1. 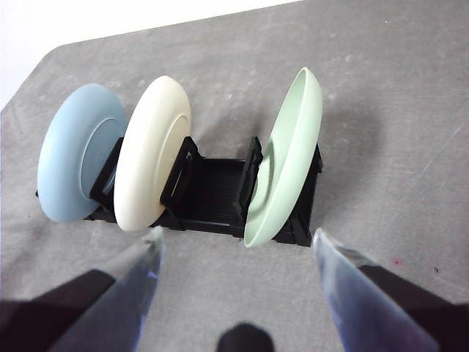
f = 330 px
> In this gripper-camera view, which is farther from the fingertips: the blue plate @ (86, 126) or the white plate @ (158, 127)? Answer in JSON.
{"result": "blue plate"}
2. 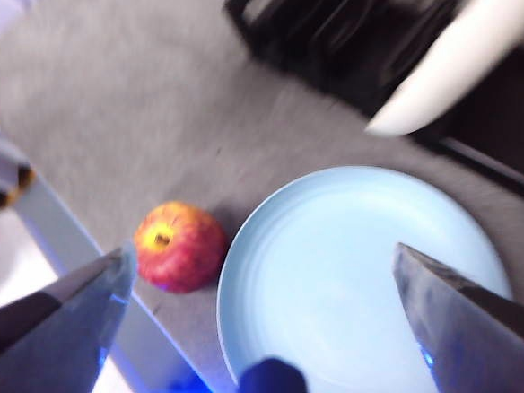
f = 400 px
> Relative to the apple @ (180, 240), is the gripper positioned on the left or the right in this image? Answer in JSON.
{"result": "right"}
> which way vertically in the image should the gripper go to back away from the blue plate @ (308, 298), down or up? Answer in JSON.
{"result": "up"}
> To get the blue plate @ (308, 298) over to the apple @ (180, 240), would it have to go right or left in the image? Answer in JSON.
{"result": "left"}
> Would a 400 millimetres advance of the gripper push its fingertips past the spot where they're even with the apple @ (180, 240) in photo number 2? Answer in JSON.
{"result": true}
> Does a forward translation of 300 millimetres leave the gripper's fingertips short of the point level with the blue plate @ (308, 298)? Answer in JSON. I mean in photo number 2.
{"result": false}
